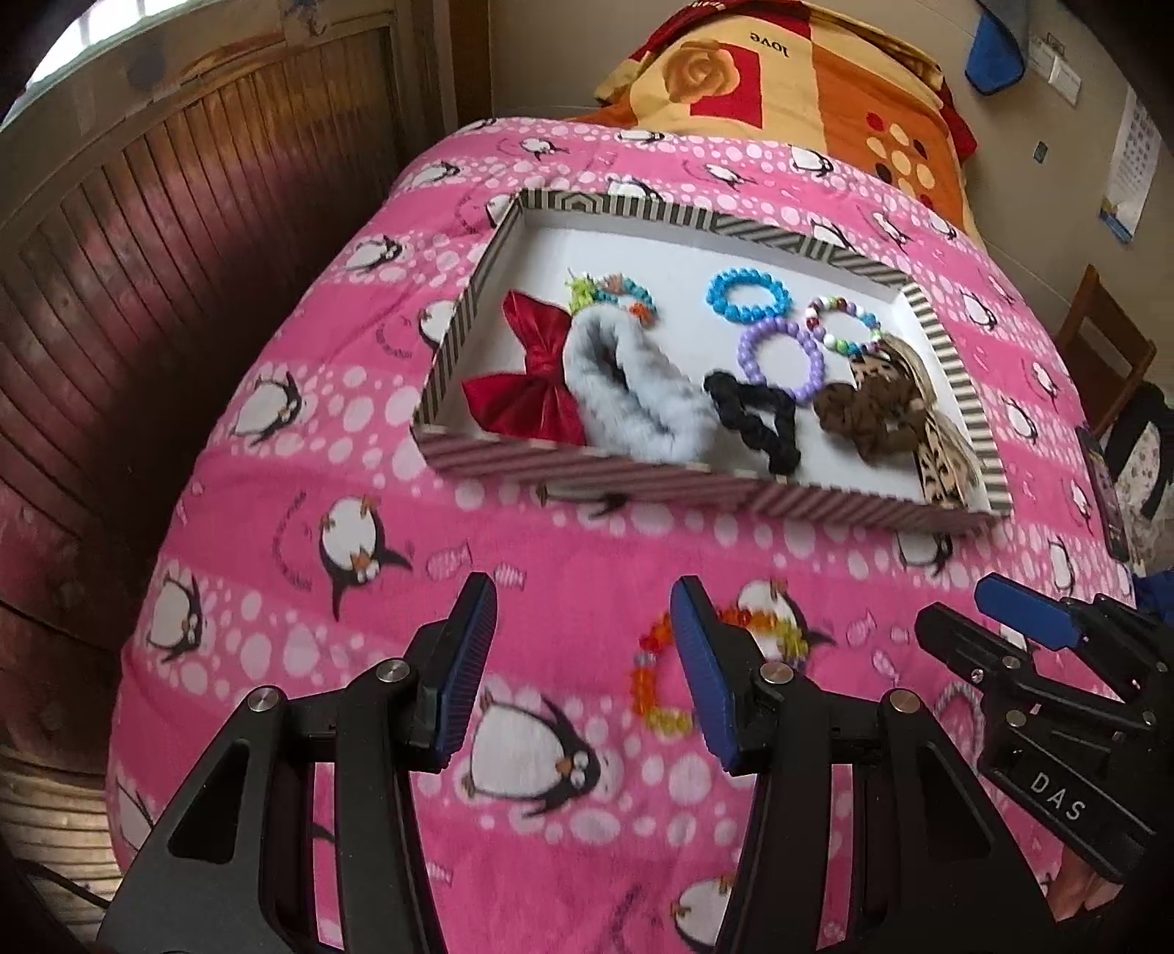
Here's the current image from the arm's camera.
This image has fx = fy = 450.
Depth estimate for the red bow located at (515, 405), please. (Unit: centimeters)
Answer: roughly 20.5cm
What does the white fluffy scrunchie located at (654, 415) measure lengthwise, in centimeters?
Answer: roughly 7.3cm
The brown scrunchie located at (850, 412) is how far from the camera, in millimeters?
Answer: roughly 211mm
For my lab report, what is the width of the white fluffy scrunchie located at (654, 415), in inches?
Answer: roughly 1.9in
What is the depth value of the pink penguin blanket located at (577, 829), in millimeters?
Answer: roughly 137mm
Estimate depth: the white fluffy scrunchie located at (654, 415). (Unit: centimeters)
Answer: roughly 18.1cm
